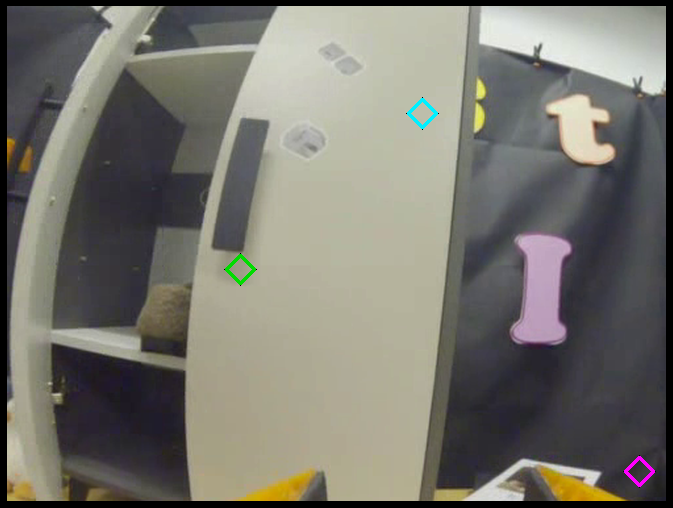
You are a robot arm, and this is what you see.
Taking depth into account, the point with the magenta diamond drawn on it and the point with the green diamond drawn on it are 117 cm apart.
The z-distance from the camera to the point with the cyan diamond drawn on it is 44 cm.
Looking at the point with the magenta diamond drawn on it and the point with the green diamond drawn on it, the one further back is the point with the magenta diamond drawn on it.
